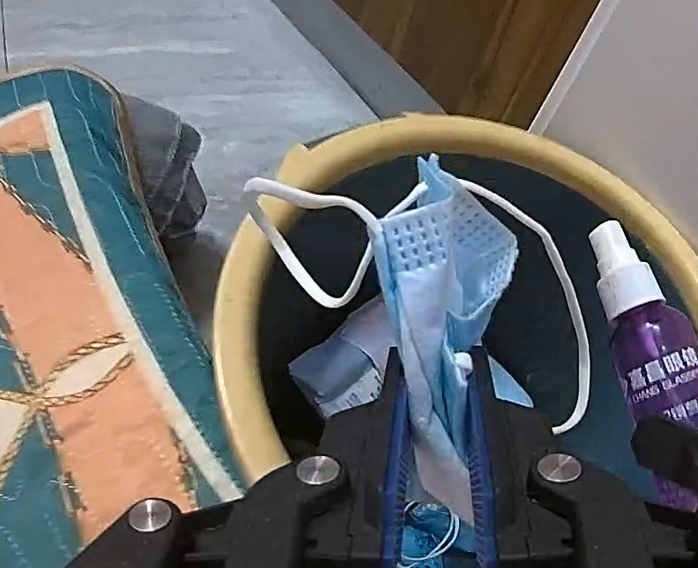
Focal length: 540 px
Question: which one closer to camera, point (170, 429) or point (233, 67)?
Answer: point (170, 429)

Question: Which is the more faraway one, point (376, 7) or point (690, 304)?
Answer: point (376, 7)

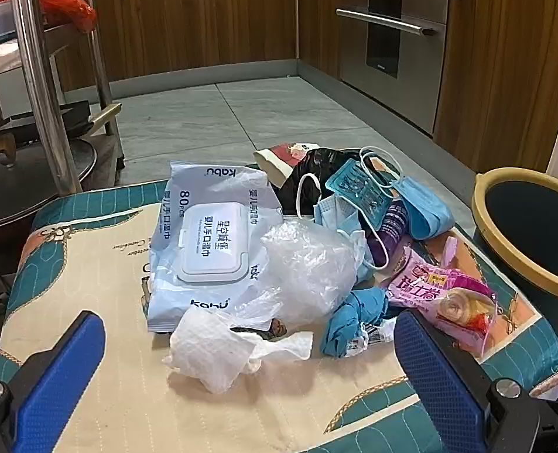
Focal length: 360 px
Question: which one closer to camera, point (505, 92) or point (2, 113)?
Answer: point (505, 92)

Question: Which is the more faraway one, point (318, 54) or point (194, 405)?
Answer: point (318, 54)

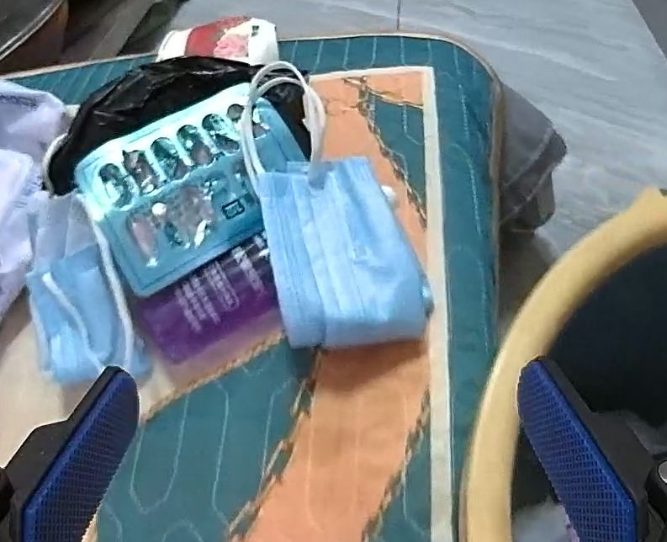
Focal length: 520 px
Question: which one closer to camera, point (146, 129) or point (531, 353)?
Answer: point (531, 353)

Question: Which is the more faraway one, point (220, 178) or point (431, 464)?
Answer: point (220, 178)

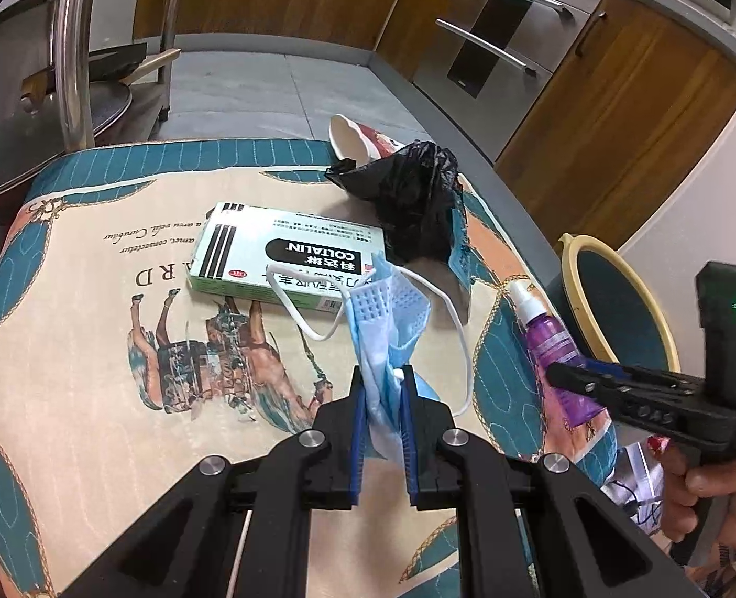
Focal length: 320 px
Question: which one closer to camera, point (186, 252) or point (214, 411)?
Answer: point (214, 411)

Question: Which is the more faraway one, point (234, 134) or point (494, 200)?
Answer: point (494, 200)

